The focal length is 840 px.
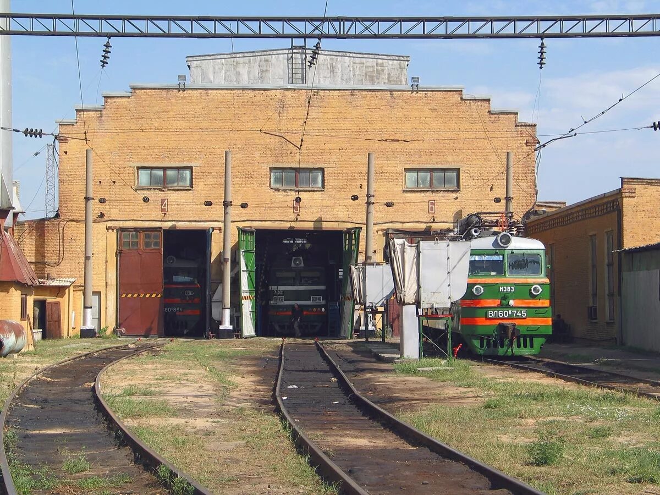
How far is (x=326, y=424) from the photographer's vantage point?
442 inches

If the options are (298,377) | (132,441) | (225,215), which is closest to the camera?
(132,441)

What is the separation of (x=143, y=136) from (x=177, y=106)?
6.55 feet

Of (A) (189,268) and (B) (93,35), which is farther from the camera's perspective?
(A) (189,268)

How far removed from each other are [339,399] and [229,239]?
2070cm

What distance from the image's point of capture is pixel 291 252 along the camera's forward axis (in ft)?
123

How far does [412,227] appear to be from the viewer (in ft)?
121

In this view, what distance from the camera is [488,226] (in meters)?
25.5

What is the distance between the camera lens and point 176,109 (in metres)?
36.9

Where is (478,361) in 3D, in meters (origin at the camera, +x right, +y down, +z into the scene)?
(3.68, 2.83, 20.91)

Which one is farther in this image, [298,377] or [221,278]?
[221,278]

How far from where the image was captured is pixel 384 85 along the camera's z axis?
3728 centimetres

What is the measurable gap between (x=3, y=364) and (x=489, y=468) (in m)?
15.2

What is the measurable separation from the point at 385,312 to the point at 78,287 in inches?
586

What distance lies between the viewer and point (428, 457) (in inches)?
346

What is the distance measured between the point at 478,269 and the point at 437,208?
1667cm

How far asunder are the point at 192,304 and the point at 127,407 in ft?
79.9

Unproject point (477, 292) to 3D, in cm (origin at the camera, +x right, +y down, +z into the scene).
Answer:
(354, 109, 2020)

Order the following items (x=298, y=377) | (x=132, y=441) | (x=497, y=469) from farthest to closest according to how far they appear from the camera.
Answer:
(x=298, y=377) > (x=132, y=441) > (x=497, y=469)

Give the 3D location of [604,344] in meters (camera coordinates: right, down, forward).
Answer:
(8.79, 3.09, 26.97)

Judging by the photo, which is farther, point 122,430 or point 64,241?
point 64,241

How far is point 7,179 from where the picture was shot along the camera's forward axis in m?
30.6

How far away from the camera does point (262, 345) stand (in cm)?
2948
